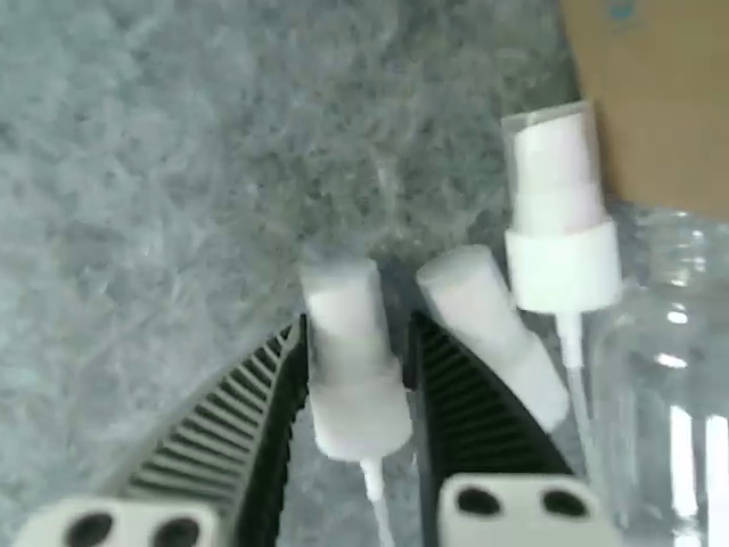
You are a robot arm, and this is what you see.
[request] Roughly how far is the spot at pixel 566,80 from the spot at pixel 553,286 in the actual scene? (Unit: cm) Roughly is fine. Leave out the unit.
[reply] 5
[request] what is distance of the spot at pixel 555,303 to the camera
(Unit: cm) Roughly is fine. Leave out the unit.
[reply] 12
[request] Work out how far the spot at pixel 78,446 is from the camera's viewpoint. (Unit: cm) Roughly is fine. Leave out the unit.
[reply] 13
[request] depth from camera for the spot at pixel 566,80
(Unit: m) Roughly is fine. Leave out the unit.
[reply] 0.12
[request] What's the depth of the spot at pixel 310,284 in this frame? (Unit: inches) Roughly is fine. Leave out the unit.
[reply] 5
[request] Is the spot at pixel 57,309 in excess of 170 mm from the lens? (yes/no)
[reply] no
